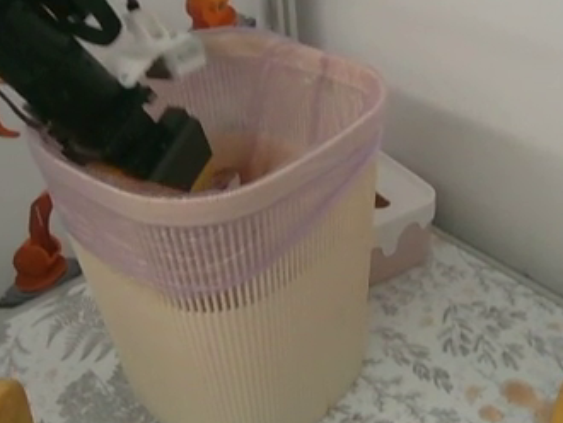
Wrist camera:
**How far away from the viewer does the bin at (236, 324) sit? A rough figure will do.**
About 0.48 meters.

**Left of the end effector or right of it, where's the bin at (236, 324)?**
The bin at (236, 324)? left.

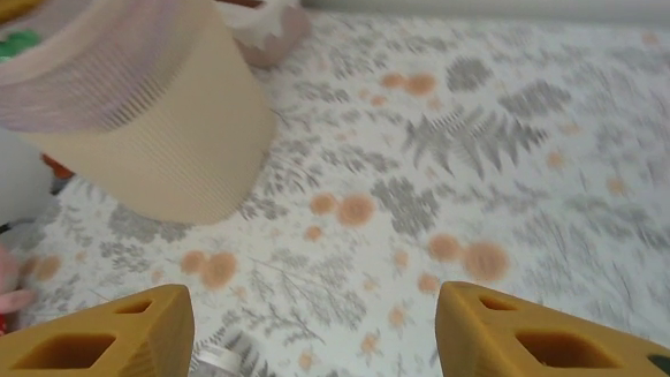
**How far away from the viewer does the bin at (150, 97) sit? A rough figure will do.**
About 0.42 meters.

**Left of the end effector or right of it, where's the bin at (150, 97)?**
The bin at (150, 97)? left.

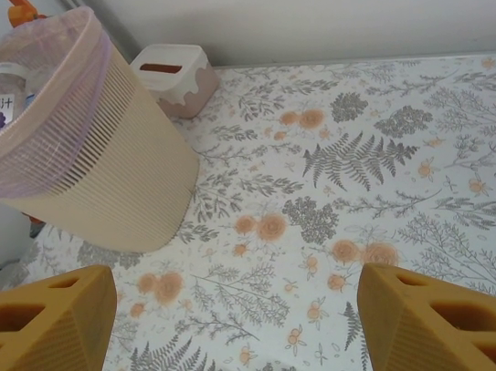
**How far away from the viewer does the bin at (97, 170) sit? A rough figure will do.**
About 0.42 meters.

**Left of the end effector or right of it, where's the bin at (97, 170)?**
The bin at (97, 170)? left.

